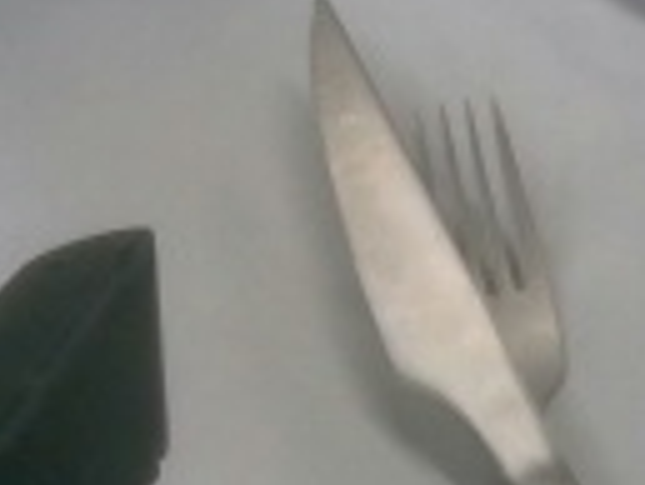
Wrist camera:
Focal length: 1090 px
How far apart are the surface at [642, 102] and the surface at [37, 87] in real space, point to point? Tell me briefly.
The distance separating the surface at [642, 102] and the surface at [37, 87] is roughly 15.0 cm.
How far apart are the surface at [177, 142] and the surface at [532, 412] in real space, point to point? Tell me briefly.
The distance separating the surface at [177, 142] and the surface at [532, 412] is roughly 11.6 cm.
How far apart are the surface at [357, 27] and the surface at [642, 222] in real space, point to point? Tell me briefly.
The distance separating the surface at [357, 27] and the surface at [642, 222] is roughly 9.3 cm.
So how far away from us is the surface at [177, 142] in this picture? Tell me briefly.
Looking through the camera, the surface at [177, 142] is about 26.1 cm away.
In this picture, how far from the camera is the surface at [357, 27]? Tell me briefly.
From the lens, the surface at [357, 27] is about 27.6 cm away.
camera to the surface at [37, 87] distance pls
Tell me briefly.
From the lens, the surface at [37, 87] is about 28.1 cm away.
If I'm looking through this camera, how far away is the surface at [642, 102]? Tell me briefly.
The camera sees the surface at [642, 102] at a depth of 24.5 cm.
